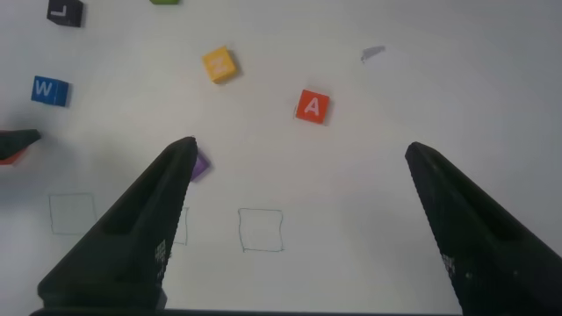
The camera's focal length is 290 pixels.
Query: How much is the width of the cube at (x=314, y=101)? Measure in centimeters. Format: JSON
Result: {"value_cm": 3.2}
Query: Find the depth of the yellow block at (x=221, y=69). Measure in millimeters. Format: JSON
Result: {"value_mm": 310}
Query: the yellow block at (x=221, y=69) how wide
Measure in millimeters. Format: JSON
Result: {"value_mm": 30}
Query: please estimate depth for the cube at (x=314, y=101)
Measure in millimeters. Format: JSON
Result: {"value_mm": 304}
